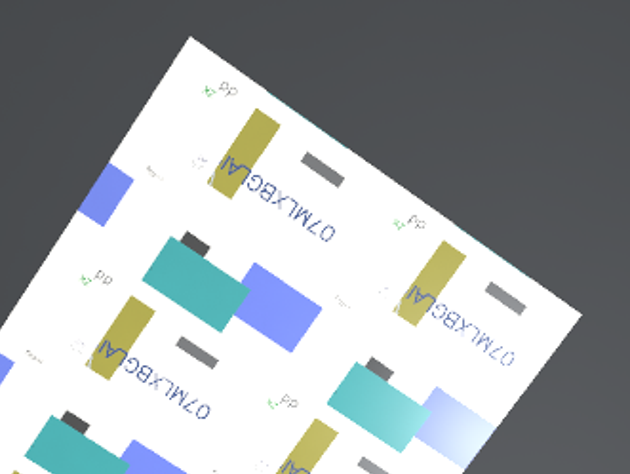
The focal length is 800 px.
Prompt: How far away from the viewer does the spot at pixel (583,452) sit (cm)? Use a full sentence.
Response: In this image, the depth of the spot at pixel (583,452) is roughly 36.1 centimetres.

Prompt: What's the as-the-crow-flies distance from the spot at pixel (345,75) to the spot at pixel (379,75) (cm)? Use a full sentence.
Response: The real-world distance between the spot at pixel (345,75) and the spot at pixel (379,75) is approximately 1.5 centimetres.

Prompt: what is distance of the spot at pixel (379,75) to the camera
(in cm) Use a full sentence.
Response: Along the camera's viewing axis, the spot at pixel (379,75) is 34.8 centimetres out.

